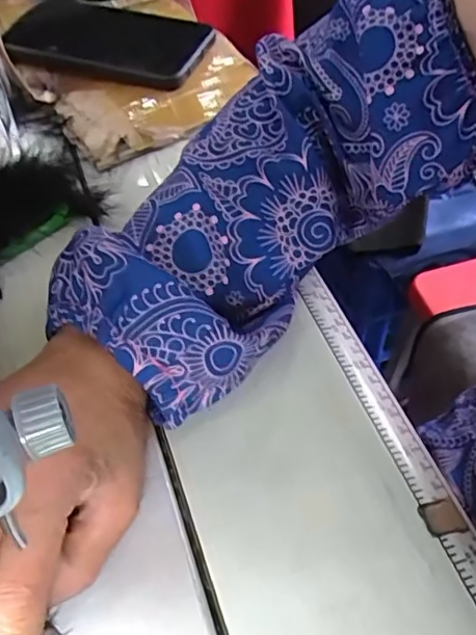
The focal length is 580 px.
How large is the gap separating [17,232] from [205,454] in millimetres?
179

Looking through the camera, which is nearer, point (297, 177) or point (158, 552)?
point (158, 552)

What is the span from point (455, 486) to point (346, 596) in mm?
233

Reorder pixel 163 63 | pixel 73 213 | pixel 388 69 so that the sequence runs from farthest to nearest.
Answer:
pixel 163 63 > pixel 73 213 > pixel 388 69

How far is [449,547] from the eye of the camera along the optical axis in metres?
0.239

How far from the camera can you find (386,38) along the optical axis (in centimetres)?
26.9

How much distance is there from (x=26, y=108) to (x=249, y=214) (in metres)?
0.242

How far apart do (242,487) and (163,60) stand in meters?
0.326

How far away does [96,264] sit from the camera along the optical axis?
0.808 ft

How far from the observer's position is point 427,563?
9.11 inches

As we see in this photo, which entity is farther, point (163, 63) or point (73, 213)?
point (163, 63)

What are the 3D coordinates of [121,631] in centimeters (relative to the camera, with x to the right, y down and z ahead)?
(-4.5, 12.1, 22.1)

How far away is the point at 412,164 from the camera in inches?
10.99

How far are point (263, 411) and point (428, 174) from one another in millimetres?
137

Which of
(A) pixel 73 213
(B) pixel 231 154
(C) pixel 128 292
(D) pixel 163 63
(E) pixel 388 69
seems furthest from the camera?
(D) pixel 163 63

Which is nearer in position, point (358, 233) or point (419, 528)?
point (419, 528)

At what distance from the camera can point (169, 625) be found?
0.222m

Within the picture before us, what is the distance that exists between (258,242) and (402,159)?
0.257 ft

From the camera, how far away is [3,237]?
0.337 m

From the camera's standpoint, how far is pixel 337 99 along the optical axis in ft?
0.964

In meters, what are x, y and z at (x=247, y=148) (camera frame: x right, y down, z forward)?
(0.005, -0.085, 0.294)

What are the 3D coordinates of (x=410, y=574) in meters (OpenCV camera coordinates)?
(0.068, 0.101, 0.229)

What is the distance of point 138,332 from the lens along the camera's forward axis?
234mm
